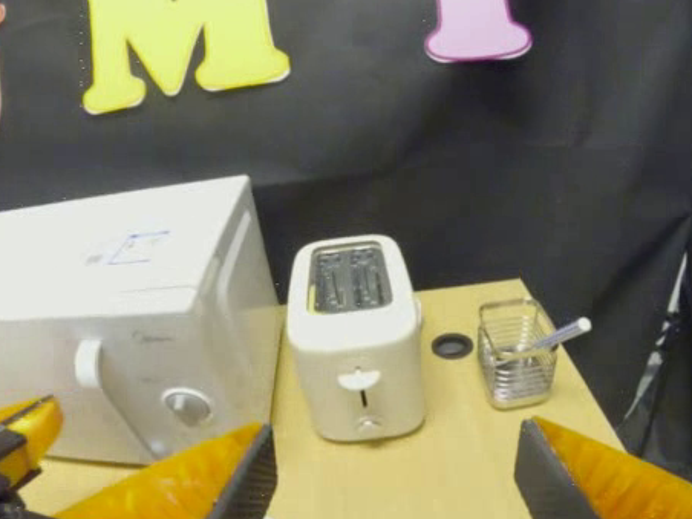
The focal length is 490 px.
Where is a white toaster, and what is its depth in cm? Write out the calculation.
Pixel: (348, 300)
Opposite edges: (291, 346), (420, 331)
Span in the image = sqrt((420 - 291)^2 + (346 - 331)^2) = 130 px
Physical span: about 11.8 cm
Distance = focal length * physical span / span in the image = 490 * 11.8 / 130 = 44.5 cm
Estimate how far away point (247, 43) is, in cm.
69.7
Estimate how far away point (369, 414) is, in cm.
45.5
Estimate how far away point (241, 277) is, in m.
0.485
